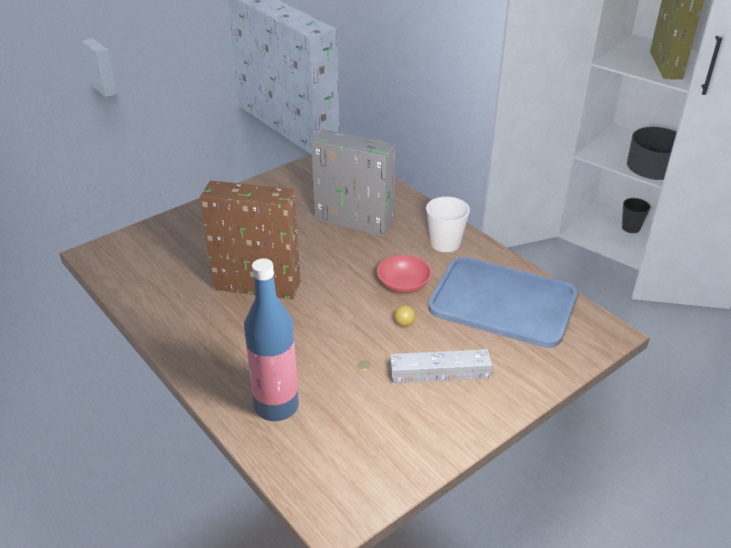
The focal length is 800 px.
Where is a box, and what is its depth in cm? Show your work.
Pixel: (440, 366)
Opposite edges: (390, 368), (491, 363)
Apparent span = √((491 − 390)² + (368 − 363)²) = 101 px
Physical span ≈ 17.5 cm
Distance = focal length × physical span / apparent span = 800 × 17.5 / 101 = 138.6 cm
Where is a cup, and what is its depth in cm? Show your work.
Pixel: (447, 230)
Opposite edges: (448, 196), (448, 251)
Apparent span = 251 − 196 = 55 px
Physical span ≈ 11.8 cm
Distance = focal length × physical span / apparent span = 800 × 11.8 / 55 = 171.6 cm
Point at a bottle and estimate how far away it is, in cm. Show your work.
Pixel: (270, 349)
Opposite edges: (246, 341), (293, 338)
Apparent span = √((293 − 246)² + (341 − 338)²) = 47 px
Physical span ≈ 7.3 cm
Distance = focal length × physical span / apparent span = 800 × 7.3 / 47 = 124.3 cm
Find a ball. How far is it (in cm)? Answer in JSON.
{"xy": [405, 315], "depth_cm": 149.1}
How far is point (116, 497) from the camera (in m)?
1.96
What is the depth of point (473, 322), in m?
1.51
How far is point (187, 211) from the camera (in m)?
1.82
